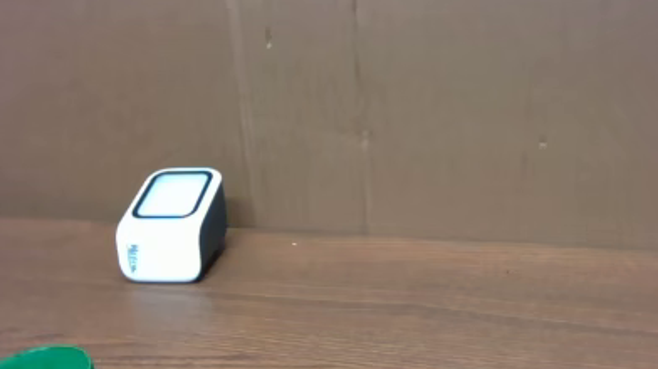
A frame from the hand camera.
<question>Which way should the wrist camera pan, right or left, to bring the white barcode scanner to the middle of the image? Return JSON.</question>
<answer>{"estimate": "left"}</answer>
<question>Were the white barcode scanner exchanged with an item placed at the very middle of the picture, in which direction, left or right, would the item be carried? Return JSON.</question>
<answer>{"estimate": "left"}</answer>
